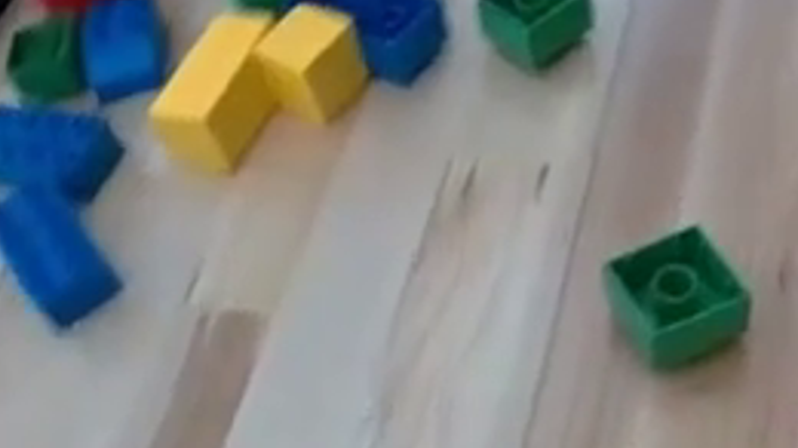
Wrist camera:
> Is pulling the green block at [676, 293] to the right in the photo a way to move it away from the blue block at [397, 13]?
yes
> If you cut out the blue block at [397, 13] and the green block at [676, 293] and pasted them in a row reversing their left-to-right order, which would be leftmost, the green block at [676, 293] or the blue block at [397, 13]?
the green block
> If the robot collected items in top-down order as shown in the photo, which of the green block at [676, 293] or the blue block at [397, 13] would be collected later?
the green block
